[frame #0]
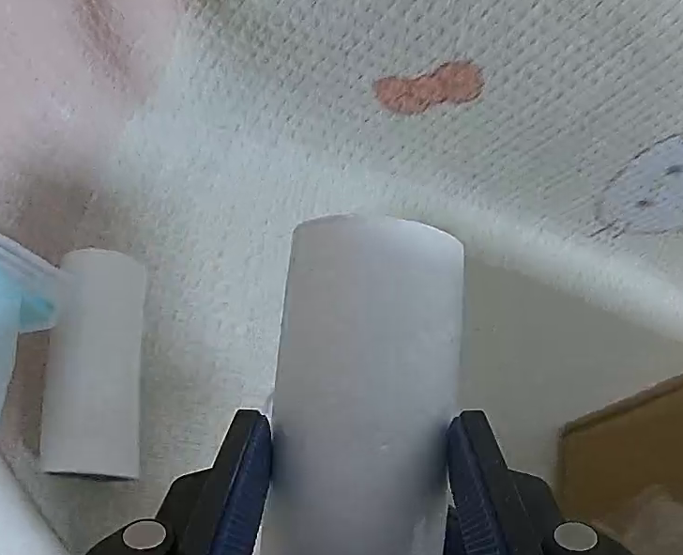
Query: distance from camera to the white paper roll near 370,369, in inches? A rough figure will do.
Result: 4 inches
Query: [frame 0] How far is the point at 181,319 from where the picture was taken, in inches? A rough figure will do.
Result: 11 inches
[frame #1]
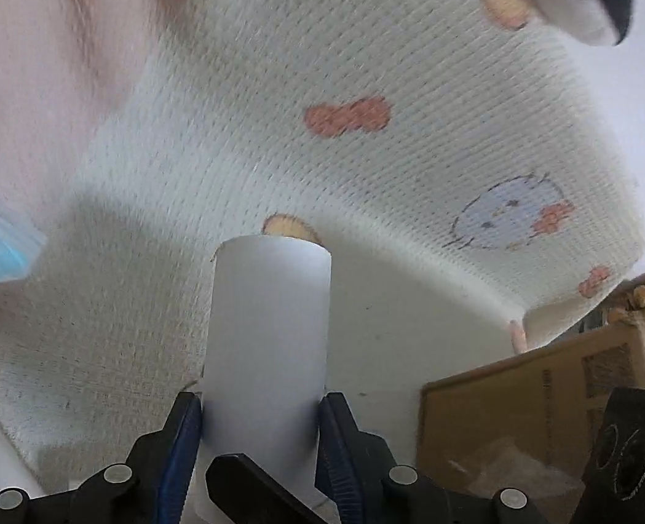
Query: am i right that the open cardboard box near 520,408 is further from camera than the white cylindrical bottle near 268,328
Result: Yes
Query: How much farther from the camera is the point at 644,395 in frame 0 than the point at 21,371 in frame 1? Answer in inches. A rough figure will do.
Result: 5 inches
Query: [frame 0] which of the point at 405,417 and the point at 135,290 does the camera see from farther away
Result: The point at 135,290
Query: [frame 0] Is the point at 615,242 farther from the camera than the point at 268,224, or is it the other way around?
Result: The point at 615,242
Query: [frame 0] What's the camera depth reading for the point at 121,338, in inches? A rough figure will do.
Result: 9 inches
